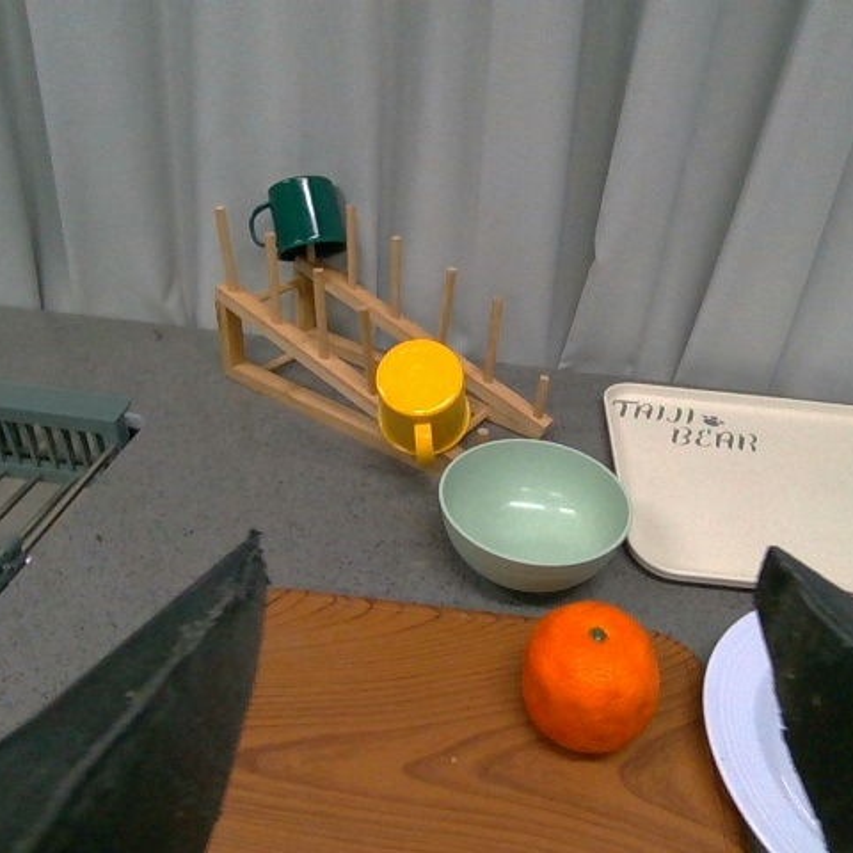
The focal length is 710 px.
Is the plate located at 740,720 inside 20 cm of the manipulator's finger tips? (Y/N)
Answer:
N
